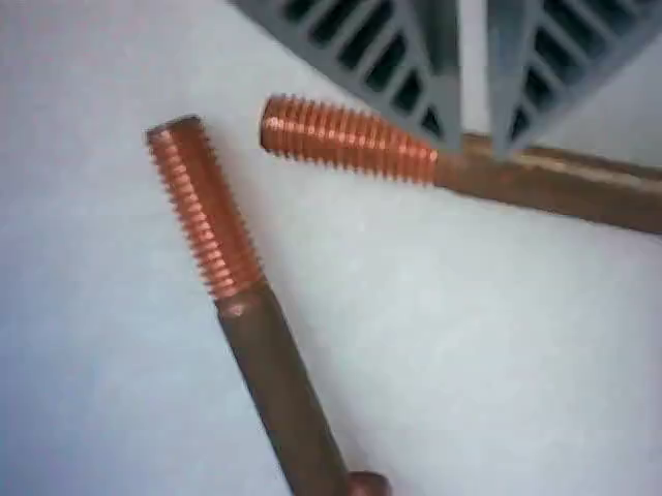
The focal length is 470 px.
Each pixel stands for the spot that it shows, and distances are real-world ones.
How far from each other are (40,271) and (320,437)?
0.449ft

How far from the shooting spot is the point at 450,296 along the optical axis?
0.195 metres

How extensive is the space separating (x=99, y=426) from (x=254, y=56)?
0.562ft

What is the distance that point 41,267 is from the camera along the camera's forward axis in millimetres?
203

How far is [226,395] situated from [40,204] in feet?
0.375

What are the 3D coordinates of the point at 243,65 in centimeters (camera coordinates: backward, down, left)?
(-20.4, -7.6, 3.3)

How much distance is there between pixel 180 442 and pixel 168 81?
0.506 feet

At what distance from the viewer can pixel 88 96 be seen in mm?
204

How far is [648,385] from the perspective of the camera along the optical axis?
19.0cm

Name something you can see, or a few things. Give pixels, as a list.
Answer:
- copper bolt (537, 186)

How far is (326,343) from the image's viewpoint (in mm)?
194

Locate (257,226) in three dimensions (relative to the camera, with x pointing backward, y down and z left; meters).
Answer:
(-0.198, -0.006, 0.026)

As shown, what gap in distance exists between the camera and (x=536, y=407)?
192 mm

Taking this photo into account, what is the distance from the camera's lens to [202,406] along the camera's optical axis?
0.199 metres

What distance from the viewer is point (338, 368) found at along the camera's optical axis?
0.633ft
